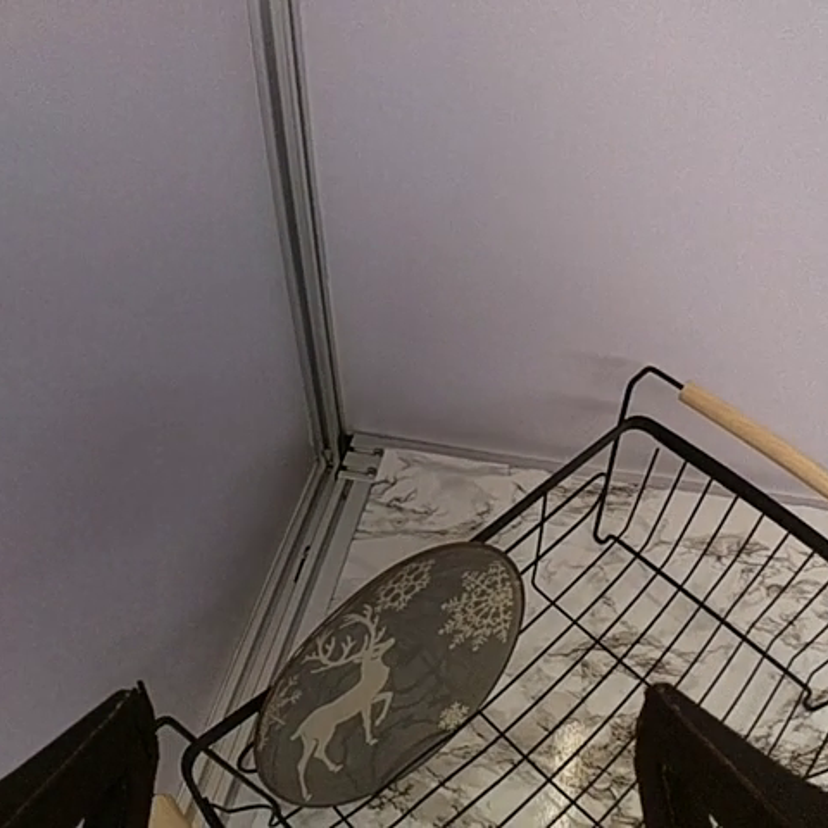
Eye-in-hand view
**Question:** Taking x to grow rightward, would the offset dx = x_object - x_centre for the wooden handle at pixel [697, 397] be positive or negative?
**Answer:** positive

**Question:** Which half of the frame is the worse place to drop a tool that must not touch the wooden handle, right or left?
**Answer:** right

